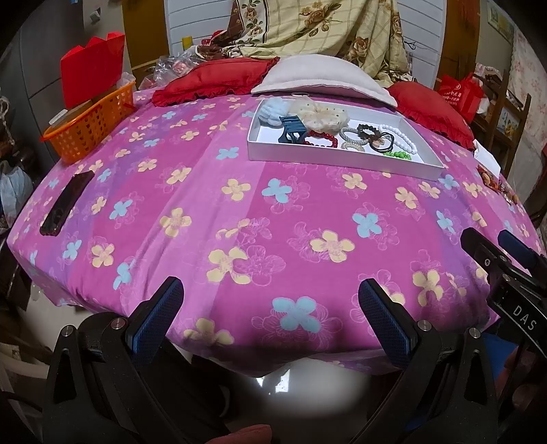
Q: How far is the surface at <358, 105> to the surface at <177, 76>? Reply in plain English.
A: Estimated: 0.800 m.
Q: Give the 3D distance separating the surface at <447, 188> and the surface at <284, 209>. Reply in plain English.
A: 0.306 m or so.
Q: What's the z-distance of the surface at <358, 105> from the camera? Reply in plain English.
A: I'd say 0.493 m.
